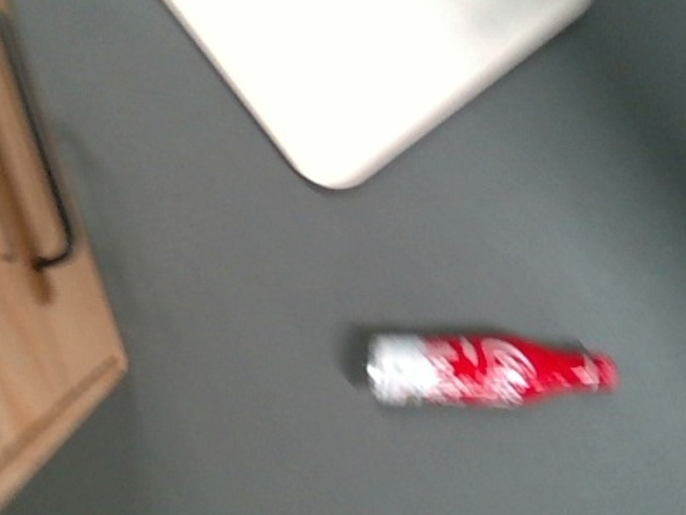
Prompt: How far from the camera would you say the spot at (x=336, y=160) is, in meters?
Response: around 0.547 m

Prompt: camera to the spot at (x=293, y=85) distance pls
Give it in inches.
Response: around 21.2 in

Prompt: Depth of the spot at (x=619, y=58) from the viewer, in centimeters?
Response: around 55.6 cm

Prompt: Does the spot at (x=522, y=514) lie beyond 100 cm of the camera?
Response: no

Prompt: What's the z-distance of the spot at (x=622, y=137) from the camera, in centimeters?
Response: around 56.2 cm

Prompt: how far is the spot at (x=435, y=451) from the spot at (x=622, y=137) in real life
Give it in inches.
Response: around 11.7 in

